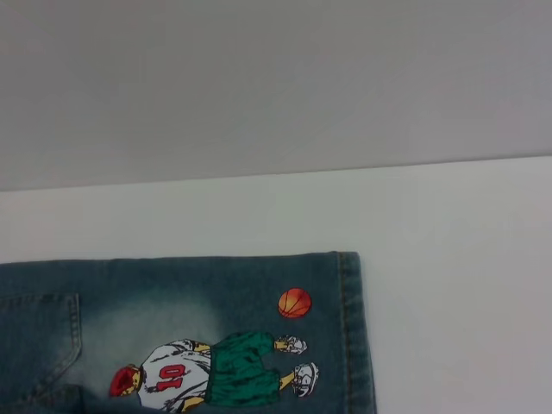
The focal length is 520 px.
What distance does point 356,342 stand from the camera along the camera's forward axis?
1.181ft

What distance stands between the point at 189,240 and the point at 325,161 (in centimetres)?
15.3

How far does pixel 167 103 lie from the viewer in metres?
0.490

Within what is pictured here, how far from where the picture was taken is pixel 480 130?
45.6cm

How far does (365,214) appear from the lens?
0.466 metres

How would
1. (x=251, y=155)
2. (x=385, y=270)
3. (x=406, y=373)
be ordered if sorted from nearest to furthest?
(x=406, y=373)
(x=385, y=270)
(x=251, y=155)

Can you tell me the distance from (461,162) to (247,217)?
0.206m

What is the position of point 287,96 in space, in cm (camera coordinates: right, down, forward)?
(0.5, -9.8, 45.8)

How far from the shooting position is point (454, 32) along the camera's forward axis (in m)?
0.387

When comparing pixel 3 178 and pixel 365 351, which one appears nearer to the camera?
pixel 365 351

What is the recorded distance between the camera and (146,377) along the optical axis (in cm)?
38.7

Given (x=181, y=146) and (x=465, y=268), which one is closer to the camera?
(x=465, y=268)

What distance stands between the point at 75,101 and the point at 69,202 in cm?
13.7

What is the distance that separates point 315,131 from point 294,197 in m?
0.068

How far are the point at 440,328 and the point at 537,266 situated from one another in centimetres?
8.8

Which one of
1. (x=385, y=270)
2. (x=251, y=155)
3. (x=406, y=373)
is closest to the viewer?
(x=406, y=373)

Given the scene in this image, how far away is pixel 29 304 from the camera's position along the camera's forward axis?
46.4cm

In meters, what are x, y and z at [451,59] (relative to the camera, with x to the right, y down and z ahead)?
(0.130, -0.114, 0.406)

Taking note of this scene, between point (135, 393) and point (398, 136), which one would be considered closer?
point (135, 393)

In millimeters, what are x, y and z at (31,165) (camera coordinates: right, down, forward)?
(-280, -48, 589)

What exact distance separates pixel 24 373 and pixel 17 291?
9.0 centimetres

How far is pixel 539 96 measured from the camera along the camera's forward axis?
0.421 meters

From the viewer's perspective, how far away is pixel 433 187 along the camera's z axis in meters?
0.469
